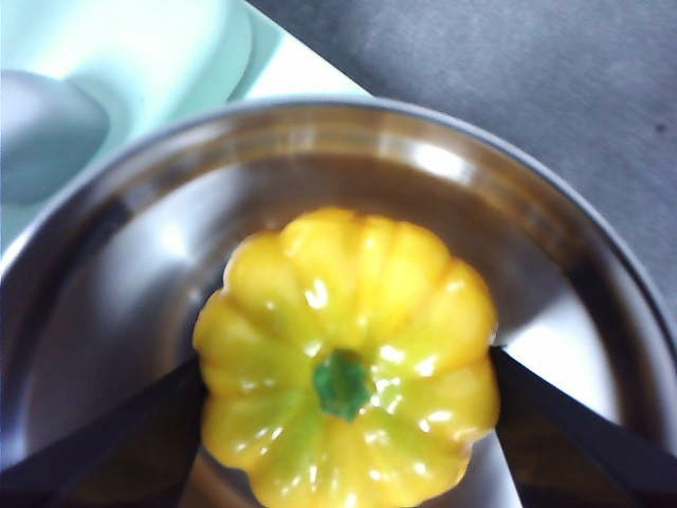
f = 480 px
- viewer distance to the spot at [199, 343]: 0.11 m.
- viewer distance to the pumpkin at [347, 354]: 0.10 m.
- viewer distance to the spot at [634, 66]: 0.23 m.
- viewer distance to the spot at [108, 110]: 0.15 m.
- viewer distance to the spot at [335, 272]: 0.10 m.
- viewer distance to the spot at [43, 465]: 0.07 m.
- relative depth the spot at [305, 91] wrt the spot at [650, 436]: 0.07 m.
